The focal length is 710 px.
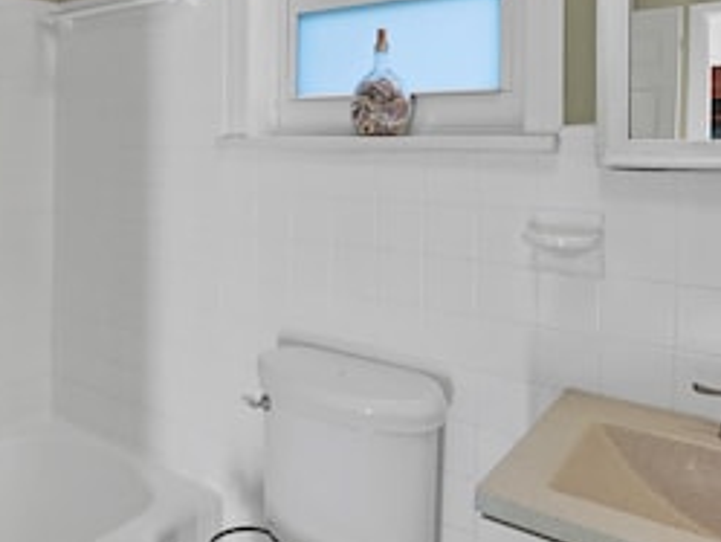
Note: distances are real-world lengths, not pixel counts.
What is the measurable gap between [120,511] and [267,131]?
1138mm

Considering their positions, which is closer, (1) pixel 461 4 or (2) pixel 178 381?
(1) pixel 461 4

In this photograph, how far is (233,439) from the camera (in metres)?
1.95

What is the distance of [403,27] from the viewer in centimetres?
172

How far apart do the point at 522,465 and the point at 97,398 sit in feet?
4.80

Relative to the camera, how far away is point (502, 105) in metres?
1.61

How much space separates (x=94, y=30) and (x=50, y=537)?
1.54 meters

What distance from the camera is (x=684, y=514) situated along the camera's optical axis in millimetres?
1323

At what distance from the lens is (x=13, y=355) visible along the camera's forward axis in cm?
216

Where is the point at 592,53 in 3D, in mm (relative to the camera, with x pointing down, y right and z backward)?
(-422, 420, -1423)

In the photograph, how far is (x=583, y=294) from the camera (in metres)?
1.50

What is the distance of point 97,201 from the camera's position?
211cm

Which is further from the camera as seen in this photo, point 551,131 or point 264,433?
point 264,433

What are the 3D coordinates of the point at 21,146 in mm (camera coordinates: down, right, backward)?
(-397, -1092, -2094)

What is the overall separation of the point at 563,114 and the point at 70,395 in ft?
5.58

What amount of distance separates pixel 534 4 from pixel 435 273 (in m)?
0.59

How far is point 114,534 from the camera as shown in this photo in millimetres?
1687

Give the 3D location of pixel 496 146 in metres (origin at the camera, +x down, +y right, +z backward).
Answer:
(-0.26, 0.26, -1.52)

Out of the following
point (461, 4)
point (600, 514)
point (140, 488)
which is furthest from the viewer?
point (140, 488)

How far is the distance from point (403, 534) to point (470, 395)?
1.01 ft

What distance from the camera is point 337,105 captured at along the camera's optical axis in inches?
70.8

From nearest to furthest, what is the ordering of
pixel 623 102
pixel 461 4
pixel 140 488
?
pixel 623 102
pixel 461 4
pixel 140 488

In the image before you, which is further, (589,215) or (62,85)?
(62,85)
